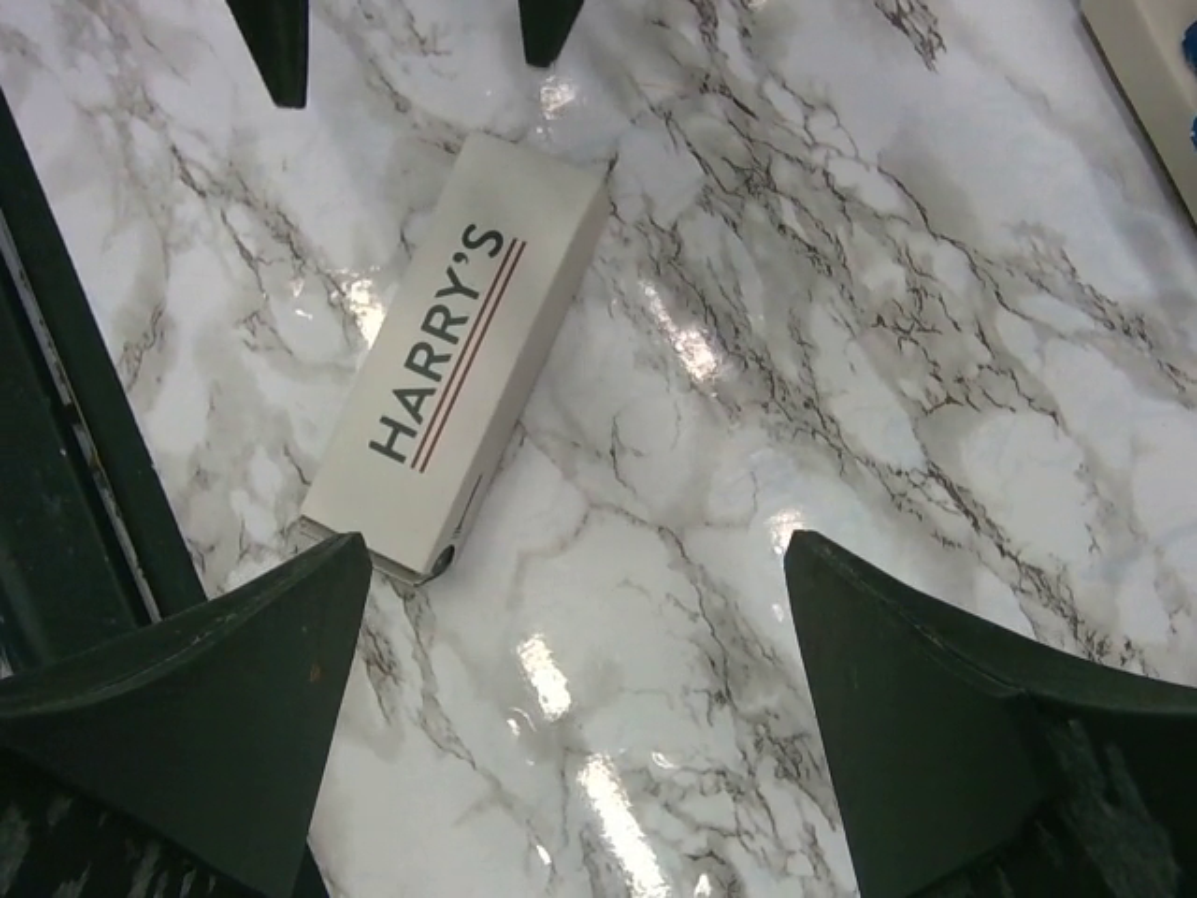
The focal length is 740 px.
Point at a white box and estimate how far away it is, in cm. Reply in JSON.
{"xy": [492, 279], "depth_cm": 27.8}
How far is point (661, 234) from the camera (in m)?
0.307
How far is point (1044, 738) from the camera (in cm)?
6.3
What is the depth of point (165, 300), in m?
0.331
